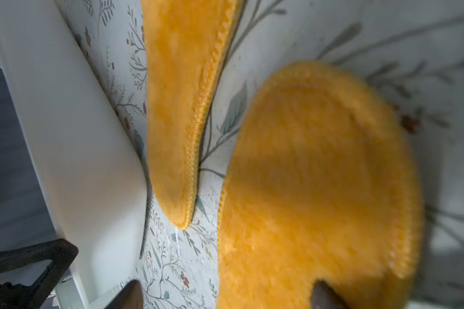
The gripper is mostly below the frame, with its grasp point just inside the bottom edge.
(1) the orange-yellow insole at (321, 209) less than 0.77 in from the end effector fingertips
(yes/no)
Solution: no
